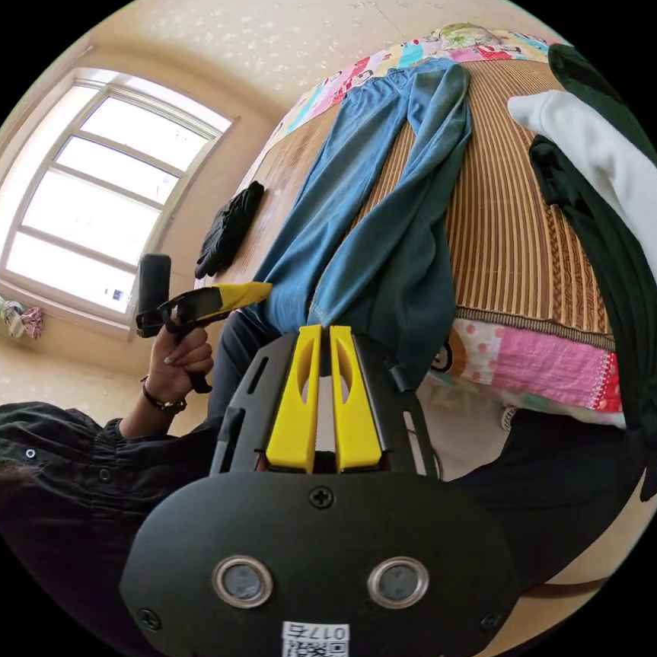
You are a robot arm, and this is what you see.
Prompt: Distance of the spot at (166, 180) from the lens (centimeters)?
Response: 100.3 cm

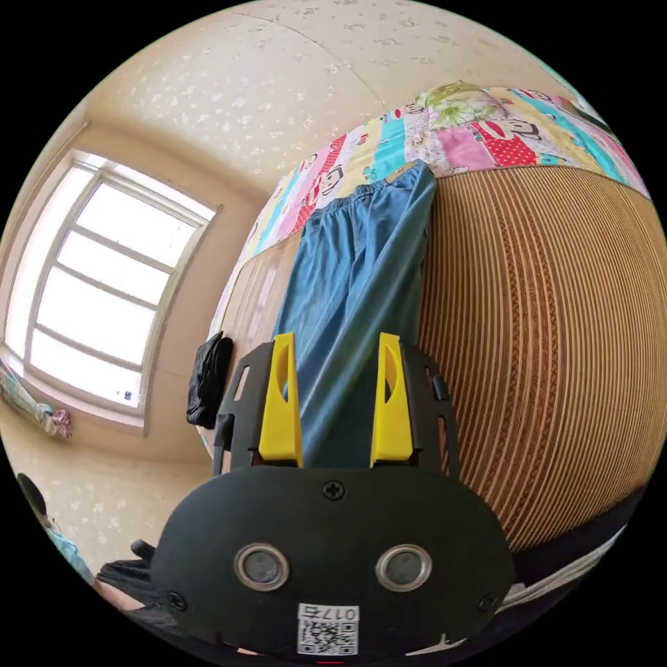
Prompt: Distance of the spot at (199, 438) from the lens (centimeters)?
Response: 116.7 cm

